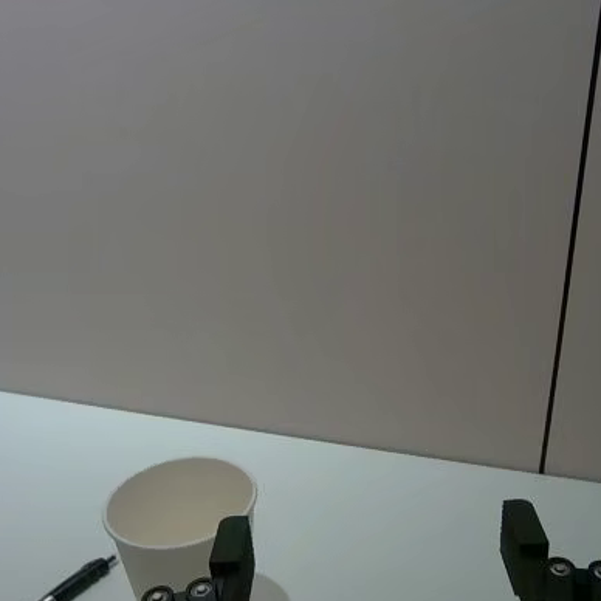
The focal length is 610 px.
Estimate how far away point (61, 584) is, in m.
0.43
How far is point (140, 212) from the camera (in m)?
0.57
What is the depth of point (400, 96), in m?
0.47
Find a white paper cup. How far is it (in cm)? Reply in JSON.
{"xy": [164, 516], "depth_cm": 39.9}
